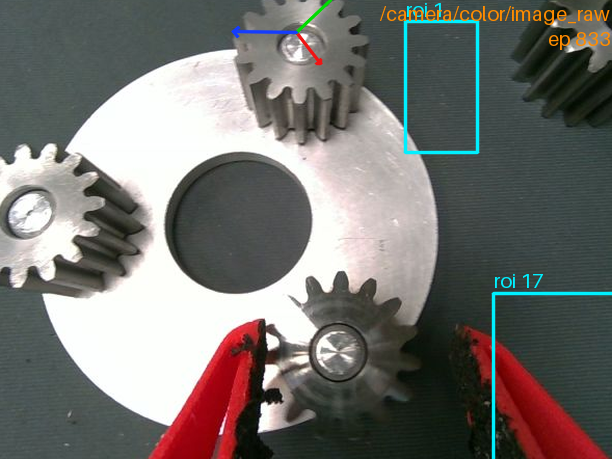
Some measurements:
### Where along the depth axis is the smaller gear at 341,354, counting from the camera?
9.4 cm.

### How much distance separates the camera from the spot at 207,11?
17.1 cm.

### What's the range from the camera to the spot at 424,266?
13.6 cm.

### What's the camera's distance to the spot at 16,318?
14.2 cm.

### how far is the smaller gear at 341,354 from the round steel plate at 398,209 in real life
6.4 cm.

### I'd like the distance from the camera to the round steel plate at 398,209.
14.1 cm.

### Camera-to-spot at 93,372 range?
13.1 cm.

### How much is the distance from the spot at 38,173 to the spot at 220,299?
6.4 cm.

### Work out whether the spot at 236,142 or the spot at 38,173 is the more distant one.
The spot at 236,142.

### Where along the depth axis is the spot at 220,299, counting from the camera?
13.5 cm.

